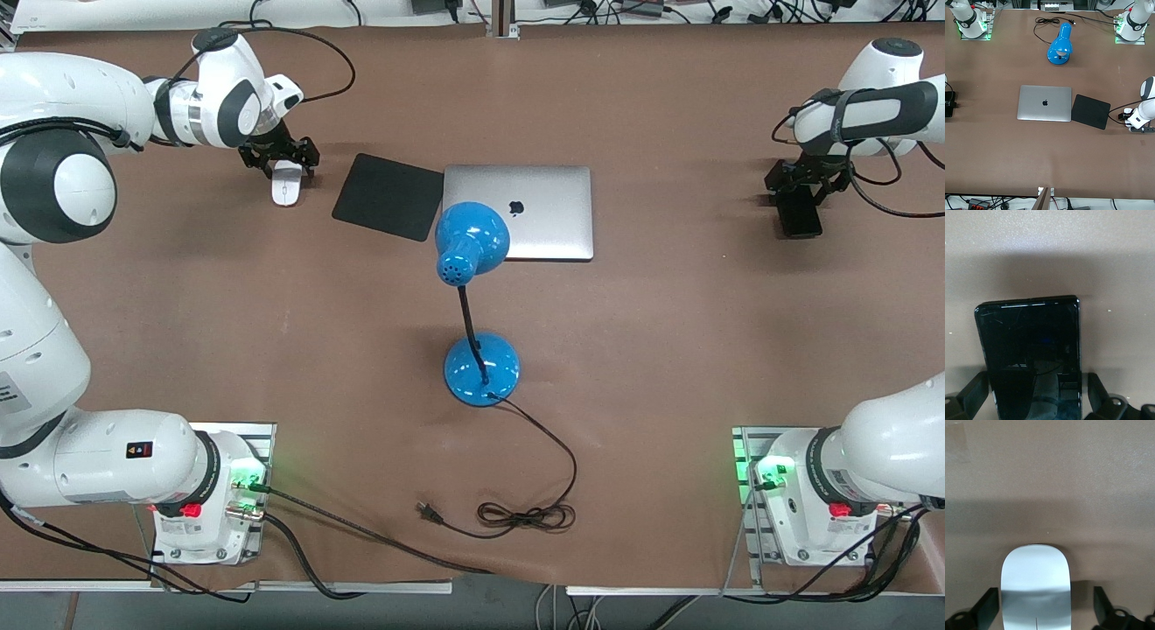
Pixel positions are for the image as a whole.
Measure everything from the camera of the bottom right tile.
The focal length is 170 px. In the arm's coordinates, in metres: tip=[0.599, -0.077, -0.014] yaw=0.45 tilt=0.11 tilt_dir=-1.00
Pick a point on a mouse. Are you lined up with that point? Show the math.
Mouse: at (1035, 588)
Spot straight below the gripper: (1046, 590)
Error right in the picture ≈ -0.008 m
Error up in the picture ≈ 0.016 m
Picture right, in the arm's axes = (cos(yaw), sin(yaw)) = (cos(0.45), sin(0.45)) = (0.900, 0.435)
Picture up, in the arm's axes = (-sin(yaw), cos(yaw)) = (-0.435, 0.900)
Move = error right * picture right + error up * picture up = -0.008 * (0.900, 0.435) + 0.016 * (-0.435, 0.900) = (-0.014, 0.011) m
Target = tip + move = (0.599, -0.077) + (-0.014, 0.011) = (0.585, -0.066) m
Length of the move = sqrt((-0.014)^2 + 0.011^2) = 0.018 m
Lined up (within 0.02 m)? 0.018 < 0.02, so yes
